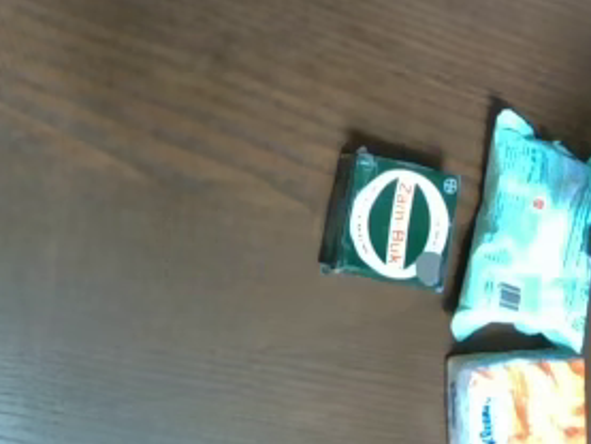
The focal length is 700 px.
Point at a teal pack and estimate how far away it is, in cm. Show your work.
Location: (528, 280)
Edge pixels: (518, 330), (548, 144)
Size in the image = sqrt((548 - 518)^2 + (330 - 144)^2) = 188 px
Actual size ≈ 10.3 cm
Depth = focal length * actual size / size in the image = 700 * 10.3 / 188 = 38.4 cm
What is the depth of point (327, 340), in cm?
37.2
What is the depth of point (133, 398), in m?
0.34
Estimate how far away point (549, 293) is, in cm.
37.6
